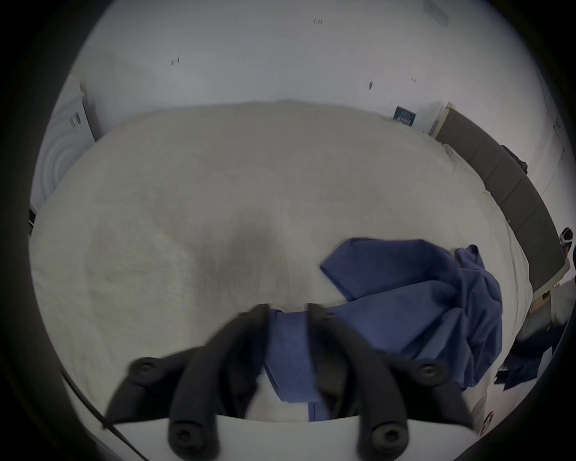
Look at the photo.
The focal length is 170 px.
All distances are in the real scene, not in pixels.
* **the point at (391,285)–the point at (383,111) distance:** 104.9 cm.
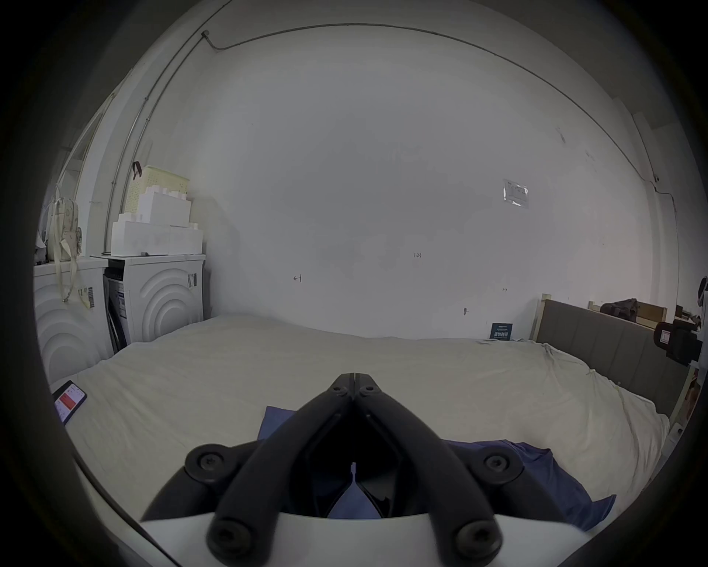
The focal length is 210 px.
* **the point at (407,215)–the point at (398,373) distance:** 80.6 cm.
